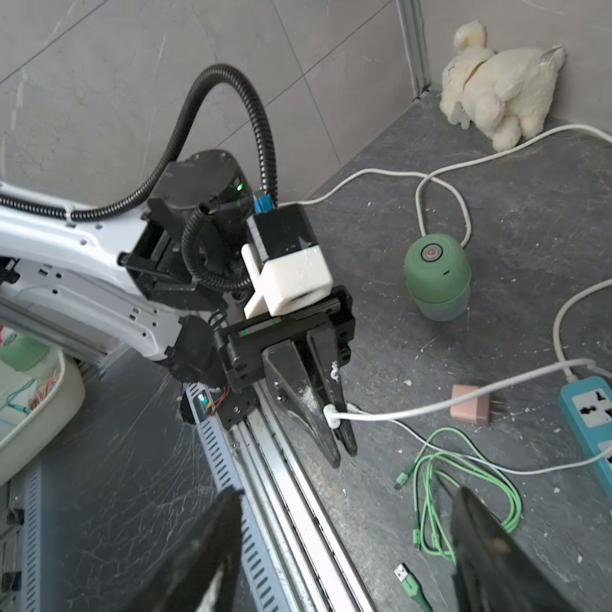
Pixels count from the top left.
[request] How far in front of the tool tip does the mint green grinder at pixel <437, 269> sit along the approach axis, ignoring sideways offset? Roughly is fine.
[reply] ~0.35 metres
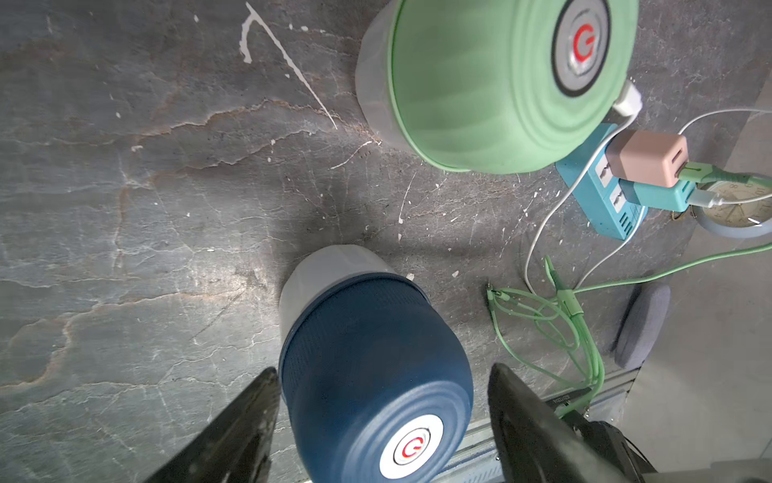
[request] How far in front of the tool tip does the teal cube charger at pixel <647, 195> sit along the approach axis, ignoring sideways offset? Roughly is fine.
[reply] ~0.19 metres
